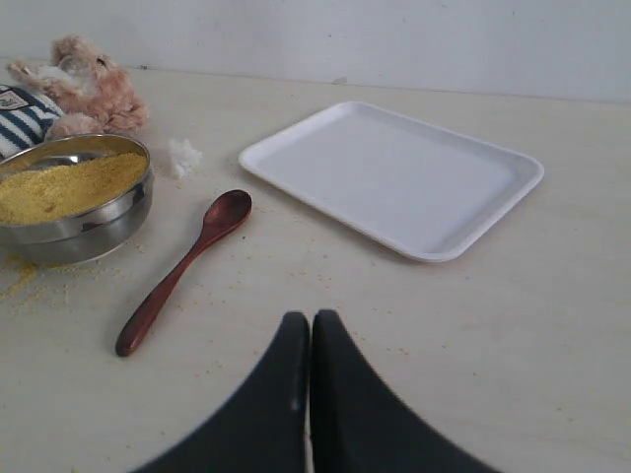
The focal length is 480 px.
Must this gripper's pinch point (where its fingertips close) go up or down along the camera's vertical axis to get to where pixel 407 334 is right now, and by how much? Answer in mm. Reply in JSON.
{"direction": "down", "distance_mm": 49}

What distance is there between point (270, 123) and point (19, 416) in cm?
40.2

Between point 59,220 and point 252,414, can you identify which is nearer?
point 252,414

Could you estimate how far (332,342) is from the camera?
9.8 centimetres

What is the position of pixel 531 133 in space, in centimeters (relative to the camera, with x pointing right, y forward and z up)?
(24.1, 53.9, 9.0)

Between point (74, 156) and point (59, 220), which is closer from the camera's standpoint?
point (59, 220)

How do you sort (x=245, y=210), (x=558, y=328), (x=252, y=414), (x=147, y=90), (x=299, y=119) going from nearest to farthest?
(x=252, y=414)
(x=558, y=328)
(x=245, y=210)
(x=299, y=119)
(x=147, y=90)

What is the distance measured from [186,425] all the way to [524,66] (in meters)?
0.543

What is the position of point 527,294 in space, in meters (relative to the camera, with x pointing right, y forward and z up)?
(0.155, 0.353, -0.057)

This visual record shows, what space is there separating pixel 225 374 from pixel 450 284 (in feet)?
0.572

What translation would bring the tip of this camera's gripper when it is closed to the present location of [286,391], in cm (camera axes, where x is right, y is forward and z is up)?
(-0.4, -4.0, 0.3)

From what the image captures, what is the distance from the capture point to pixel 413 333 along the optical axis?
329mm

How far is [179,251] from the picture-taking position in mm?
411

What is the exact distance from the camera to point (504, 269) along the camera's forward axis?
373mm

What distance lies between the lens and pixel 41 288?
38.6 cm

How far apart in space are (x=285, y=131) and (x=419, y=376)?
1.090 ft

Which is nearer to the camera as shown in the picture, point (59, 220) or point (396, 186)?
point (59, 220)

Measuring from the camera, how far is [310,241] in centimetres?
41.2

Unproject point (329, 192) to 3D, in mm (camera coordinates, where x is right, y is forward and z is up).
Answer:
(16, 466, 22)

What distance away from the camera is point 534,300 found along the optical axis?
0.347 m

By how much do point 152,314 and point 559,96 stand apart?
534mm

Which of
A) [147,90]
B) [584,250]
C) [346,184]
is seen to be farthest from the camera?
[147,90]

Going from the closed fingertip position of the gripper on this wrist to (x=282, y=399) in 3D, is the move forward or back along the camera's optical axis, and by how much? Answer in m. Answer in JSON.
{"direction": "back", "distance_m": 0.042}

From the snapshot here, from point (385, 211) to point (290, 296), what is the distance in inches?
5.05

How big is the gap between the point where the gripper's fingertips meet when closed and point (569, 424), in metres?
0.227

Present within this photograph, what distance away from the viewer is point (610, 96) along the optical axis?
1.914 ft

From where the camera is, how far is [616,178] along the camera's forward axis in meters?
0.462
